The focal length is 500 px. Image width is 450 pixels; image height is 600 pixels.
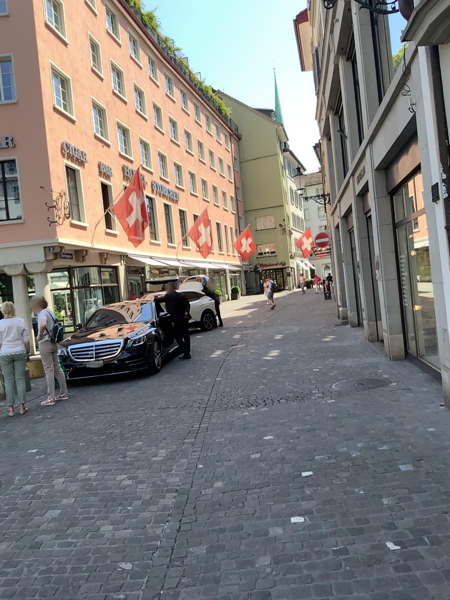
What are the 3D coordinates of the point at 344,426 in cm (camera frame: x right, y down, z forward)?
(114, 123, 481)

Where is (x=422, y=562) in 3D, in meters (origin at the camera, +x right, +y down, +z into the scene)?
(0.96, 1.30, 2.46)

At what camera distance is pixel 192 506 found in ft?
11.4

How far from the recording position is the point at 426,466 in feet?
12.1

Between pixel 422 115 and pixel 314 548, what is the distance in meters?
3.75

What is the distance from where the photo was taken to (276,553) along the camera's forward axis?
8.93 ft

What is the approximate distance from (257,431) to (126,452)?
1283 millimetres

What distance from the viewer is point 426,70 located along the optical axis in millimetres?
4352

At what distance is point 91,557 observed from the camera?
289 cm

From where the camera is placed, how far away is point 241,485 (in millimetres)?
3725

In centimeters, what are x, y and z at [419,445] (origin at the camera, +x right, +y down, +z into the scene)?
(159, 121, 412)

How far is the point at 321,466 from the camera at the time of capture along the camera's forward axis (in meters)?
3.91

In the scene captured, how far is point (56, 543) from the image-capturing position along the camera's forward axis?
3.10 metres

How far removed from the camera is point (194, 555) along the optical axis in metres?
2.82
